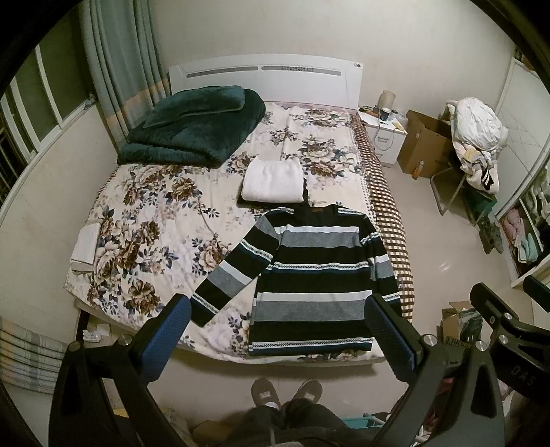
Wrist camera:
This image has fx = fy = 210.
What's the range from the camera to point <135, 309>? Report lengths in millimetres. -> 656 mm.
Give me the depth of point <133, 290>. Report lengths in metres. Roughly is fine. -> 0.69 m.
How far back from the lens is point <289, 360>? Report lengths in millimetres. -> 604 mm.
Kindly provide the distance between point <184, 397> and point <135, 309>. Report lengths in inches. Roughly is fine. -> 23 in.
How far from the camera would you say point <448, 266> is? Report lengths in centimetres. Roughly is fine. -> 121 cm.
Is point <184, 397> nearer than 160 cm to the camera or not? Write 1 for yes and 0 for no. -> 1
